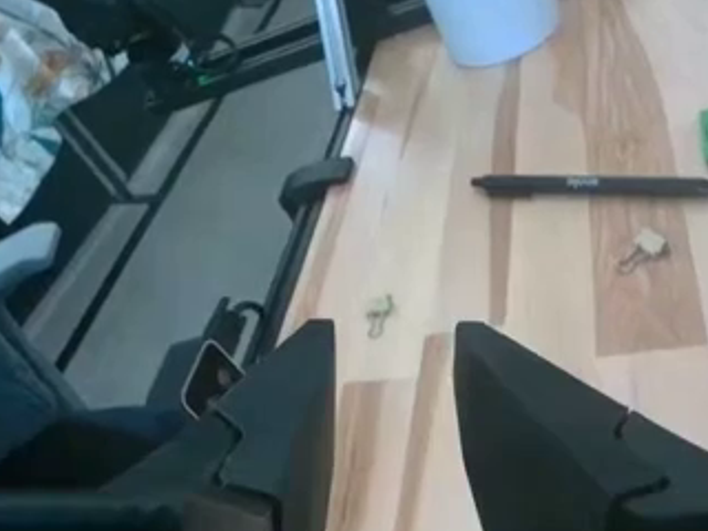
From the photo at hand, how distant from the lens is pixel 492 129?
19.40 inches

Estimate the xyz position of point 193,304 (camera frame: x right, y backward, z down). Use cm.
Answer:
(-45.6, -203.7, 10.8)

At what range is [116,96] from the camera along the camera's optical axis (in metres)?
2.689

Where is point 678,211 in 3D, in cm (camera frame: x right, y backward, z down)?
(16.5, -37.1, -2.8)

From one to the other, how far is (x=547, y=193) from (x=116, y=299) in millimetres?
2029

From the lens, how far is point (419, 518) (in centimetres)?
31.3

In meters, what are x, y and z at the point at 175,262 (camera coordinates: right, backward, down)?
(-0.563, -2.256, -0.012)

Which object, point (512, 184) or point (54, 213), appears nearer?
point (512, 184)

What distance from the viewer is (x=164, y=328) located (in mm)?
2022

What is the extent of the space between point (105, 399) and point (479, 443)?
6.489 feet

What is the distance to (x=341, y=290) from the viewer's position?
0.442 m

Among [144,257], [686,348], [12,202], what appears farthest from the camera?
[144,257]

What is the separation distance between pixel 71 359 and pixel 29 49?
1049 mm

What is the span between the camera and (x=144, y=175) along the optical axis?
109.51 inches

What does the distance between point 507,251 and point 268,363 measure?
1.082 feet

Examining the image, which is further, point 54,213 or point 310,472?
point 54,213

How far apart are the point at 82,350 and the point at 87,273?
0.412 metres

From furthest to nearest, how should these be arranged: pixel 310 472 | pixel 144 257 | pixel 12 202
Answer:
1. pixel 144 257
2. pixel 12 202
3. pixel 310 472

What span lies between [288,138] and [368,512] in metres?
2.280

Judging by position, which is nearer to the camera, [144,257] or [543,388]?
[543,388]

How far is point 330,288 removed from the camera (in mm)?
449

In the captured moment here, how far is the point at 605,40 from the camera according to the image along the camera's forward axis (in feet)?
1.671

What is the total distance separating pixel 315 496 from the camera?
0.084 metres
